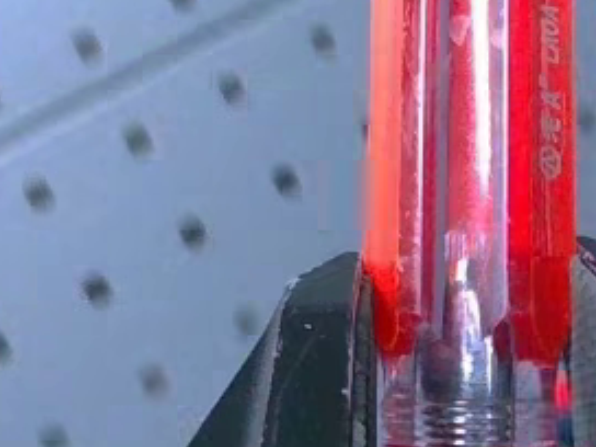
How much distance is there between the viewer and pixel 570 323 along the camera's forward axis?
0.10 meters

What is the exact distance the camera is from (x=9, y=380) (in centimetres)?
22.0

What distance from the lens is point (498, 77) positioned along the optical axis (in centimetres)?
9.6

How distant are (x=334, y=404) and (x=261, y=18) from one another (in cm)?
16.8

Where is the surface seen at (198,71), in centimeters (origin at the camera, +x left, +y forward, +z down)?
(2.5, 22.3, -3.9)

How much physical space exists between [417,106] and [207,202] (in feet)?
0.43

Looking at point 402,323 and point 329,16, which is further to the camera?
point 329,16

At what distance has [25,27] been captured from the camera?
0.721ft

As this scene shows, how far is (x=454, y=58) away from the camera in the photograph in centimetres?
9.8

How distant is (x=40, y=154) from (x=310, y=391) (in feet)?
0.54

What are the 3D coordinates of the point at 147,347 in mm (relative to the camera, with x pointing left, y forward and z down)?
(37, 223, 31)

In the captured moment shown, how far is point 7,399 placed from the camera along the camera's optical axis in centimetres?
22.0

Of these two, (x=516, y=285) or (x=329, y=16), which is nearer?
(x=516, y=285)

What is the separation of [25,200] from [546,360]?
15.9 cm

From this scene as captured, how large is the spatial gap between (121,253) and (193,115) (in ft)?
0.13

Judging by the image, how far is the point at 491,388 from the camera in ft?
0.30

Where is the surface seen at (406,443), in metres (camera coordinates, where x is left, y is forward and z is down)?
(-0.012, 0.094, 0.024)

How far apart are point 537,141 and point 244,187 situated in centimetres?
13.5

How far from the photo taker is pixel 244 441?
0.07 meters

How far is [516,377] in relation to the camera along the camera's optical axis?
93 mm
